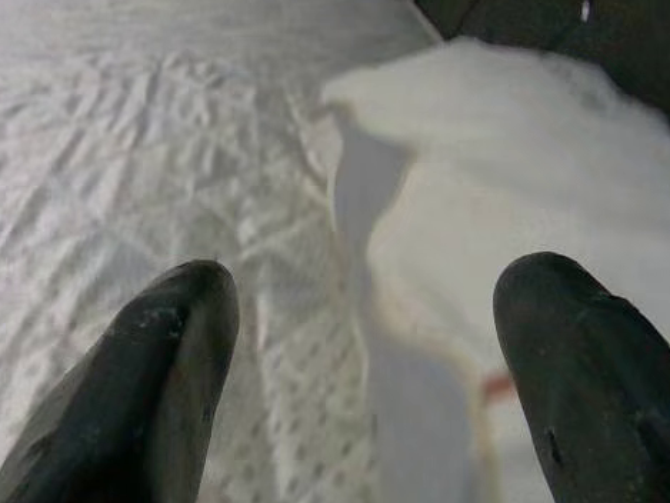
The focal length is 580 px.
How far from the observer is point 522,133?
394 mm

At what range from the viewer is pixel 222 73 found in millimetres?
826

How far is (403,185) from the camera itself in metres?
0.387

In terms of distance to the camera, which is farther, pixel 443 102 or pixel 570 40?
pixel 570 40

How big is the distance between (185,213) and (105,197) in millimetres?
77

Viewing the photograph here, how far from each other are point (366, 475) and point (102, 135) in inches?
18.69

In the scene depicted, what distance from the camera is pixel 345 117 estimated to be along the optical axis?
20.86 inches

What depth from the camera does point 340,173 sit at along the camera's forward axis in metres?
0.500

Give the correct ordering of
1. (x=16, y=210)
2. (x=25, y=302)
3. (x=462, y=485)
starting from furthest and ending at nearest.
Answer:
1. (x=16, y=210)
2. (x=25, y=302)
3. (x=462, y=485)

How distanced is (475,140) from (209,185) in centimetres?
30.3

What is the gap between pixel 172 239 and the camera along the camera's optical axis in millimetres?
515

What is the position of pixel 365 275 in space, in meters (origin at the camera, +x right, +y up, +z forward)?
(0.019, -0.015, 0.370)

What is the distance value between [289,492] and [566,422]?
0.984ft

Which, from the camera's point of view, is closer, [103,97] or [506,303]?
[506,303]

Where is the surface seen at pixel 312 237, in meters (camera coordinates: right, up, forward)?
(-0.022, 0.013, 0.554)

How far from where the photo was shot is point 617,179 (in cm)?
34.6

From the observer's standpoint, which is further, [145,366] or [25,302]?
[25,302]

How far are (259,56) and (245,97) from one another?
0.163m

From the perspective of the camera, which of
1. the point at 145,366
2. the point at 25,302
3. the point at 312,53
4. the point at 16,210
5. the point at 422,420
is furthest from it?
the point at 312,53

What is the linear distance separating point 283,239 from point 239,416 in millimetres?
202

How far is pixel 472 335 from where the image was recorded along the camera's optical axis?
0.916 ft

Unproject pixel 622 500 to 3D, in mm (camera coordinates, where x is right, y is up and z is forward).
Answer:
(32, -28, 65)

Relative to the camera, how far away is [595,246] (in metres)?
0.304
